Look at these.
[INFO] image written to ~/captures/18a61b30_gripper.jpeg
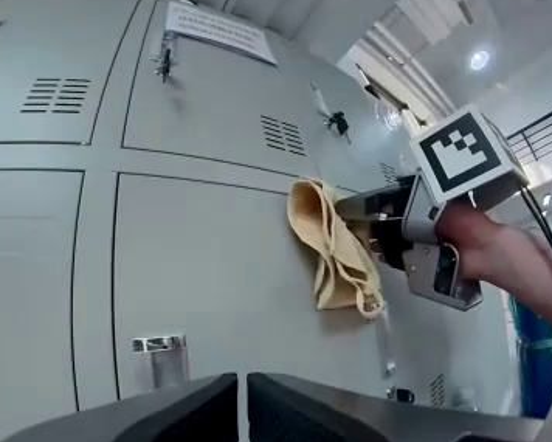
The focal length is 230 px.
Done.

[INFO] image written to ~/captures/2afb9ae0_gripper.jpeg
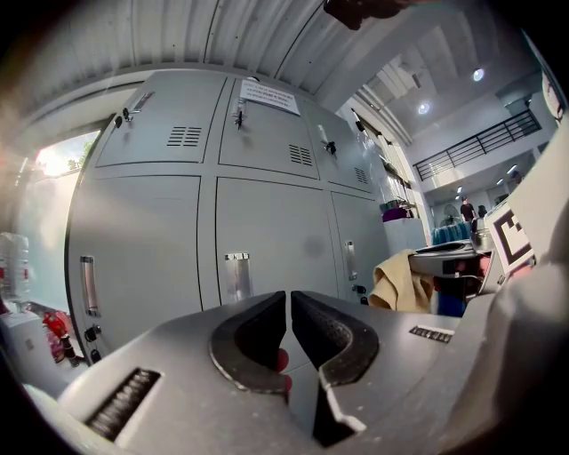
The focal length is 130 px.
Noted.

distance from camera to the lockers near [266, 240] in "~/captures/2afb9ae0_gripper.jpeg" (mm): 247
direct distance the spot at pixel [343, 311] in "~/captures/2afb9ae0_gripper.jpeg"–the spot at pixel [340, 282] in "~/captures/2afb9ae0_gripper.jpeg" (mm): 277
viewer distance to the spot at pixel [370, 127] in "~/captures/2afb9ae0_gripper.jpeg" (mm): 3715
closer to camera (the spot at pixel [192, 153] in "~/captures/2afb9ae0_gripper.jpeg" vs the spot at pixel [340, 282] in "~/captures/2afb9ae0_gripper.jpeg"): spot at pixel [192, 153] in "~/captures/2afb9ae0_gripper.jpeg"
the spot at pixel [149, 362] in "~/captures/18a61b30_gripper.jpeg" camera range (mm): 135
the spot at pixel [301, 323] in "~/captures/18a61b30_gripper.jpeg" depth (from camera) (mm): 224
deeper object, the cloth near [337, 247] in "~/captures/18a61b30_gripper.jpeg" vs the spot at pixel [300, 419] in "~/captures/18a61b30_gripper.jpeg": cloth near [337, 247] in "~/captures/18a61b30_gripper.jpeg"
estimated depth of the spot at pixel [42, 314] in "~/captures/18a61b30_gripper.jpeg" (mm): 106
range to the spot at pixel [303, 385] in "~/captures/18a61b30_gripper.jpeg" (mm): 81
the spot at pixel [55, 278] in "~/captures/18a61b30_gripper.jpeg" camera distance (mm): 121
